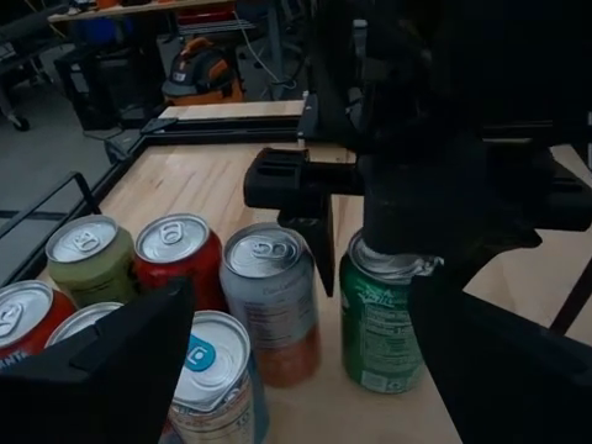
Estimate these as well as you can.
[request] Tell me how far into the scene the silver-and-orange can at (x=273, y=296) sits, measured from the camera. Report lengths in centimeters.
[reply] 26.0
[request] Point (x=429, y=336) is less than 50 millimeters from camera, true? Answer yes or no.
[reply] No.
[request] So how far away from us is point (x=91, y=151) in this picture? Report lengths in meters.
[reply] 2.639
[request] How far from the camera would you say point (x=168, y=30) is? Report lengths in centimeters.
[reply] 332.4
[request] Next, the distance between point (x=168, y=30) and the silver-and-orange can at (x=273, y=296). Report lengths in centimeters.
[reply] 365.4
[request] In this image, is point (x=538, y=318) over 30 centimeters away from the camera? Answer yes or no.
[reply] Yes.
